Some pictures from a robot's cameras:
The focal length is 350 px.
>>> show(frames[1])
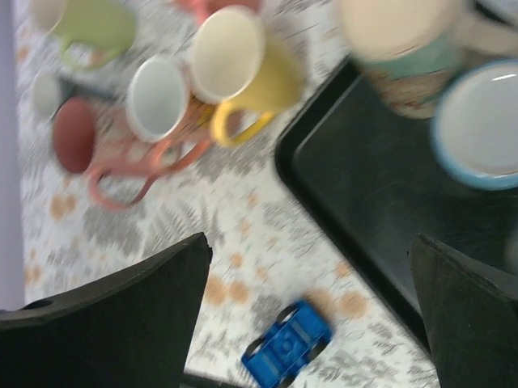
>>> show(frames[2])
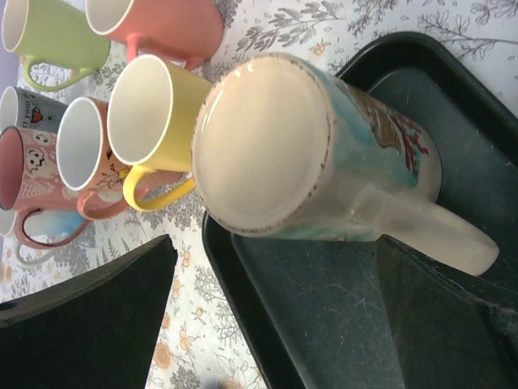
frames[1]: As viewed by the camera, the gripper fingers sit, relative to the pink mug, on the right.
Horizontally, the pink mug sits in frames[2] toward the left.
